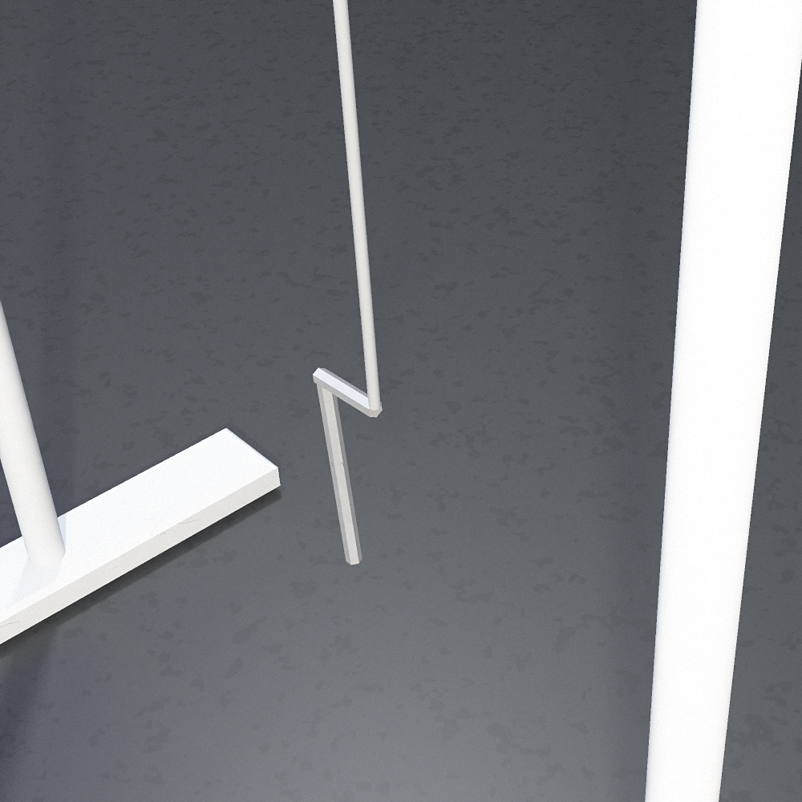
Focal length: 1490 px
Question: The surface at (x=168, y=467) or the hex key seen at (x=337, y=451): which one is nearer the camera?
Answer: The hex key seen at (x=337, y=451)

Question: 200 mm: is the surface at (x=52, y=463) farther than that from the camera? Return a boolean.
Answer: True

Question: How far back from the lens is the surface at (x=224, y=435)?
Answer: About 517 mm

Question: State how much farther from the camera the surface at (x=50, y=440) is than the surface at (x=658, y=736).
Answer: About 310 mm

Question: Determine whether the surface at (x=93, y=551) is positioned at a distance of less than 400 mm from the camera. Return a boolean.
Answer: False

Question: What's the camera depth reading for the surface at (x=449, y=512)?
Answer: About 496 mm

